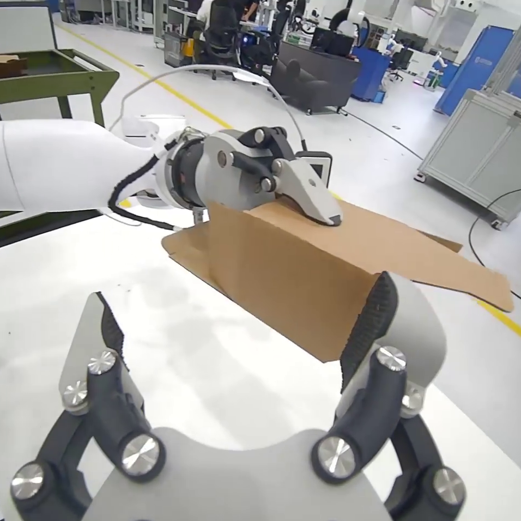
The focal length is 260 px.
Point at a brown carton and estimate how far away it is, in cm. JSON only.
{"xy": [303, 276], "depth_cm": 15.2}
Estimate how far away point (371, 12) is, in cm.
400.4
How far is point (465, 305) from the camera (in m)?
1.510
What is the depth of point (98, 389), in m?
0.074
